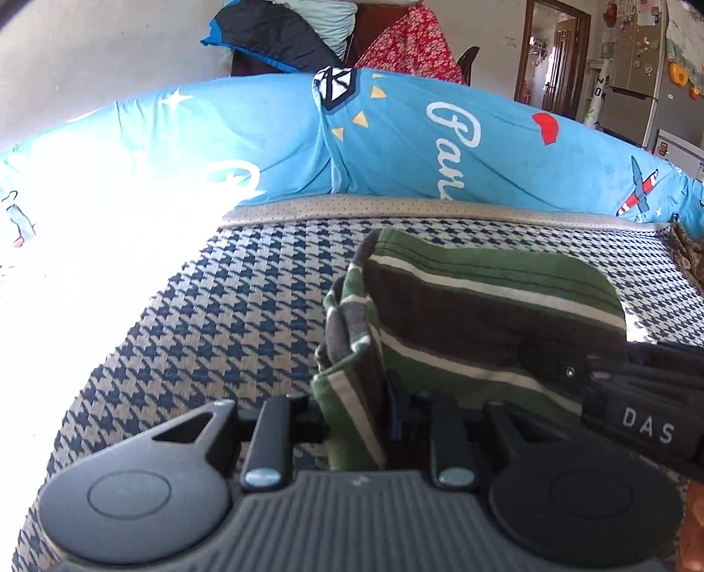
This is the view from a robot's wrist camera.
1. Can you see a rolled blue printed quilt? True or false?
true
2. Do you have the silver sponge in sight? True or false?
false
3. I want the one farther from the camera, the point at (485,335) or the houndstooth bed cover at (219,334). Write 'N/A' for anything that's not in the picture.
the houndstooth bed cover at (219,334)
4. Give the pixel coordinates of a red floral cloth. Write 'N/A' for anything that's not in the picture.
(413,44)
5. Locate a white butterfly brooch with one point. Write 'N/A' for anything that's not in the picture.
N/A
